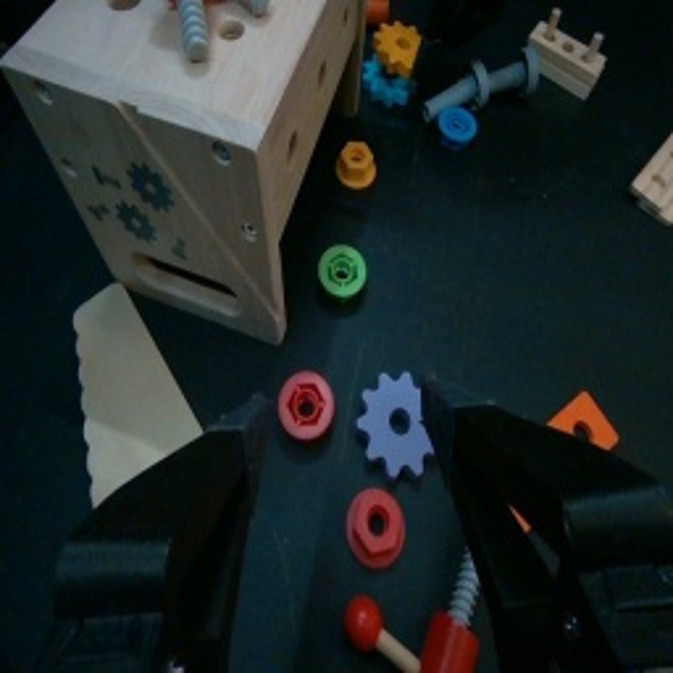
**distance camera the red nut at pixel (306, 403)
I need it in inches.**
roughly 9.5 in

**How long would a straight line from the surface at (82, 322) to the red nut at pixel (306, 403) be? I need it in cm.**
roughly 14.4 cm

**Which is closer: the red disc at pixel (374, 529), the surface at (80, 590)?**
the surface at (80, 590)

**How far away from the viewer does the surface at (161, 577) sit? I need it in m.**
roughly 0.061 m

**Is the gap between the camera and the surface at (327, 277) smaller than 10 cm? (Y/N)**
N

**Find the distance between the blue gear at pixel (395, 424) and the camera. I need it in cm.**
roughly 24.2 cm

